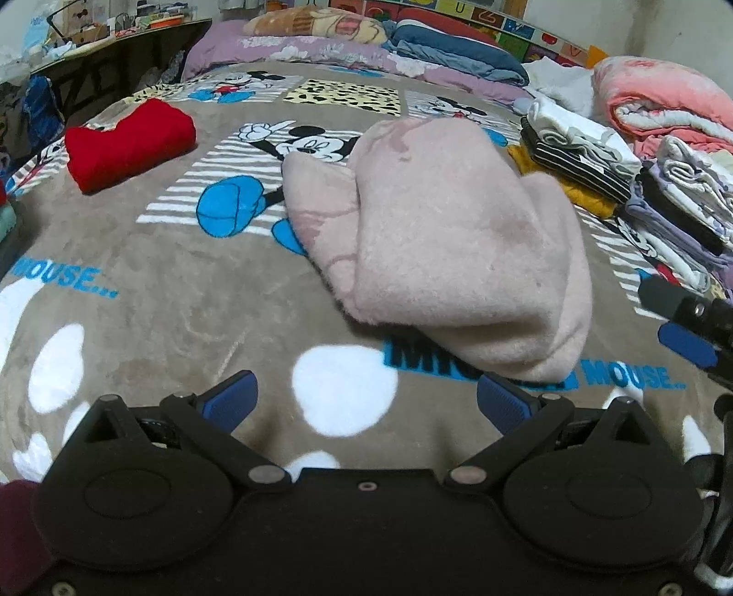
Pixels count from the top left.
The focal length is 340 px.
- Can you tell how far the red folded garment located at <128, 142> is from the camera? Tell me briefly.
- The red folded garment located at <128, 142> is at a depth of 35 cm.
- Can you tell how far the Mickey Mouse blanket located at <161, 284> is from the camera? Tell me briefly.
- The Mickey Mouse blanket located at <161, 284> is at a depth of 25 cm.
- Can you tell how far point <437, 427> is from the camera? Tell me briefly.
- Point <437, 427> is at a depth of 21 cm.
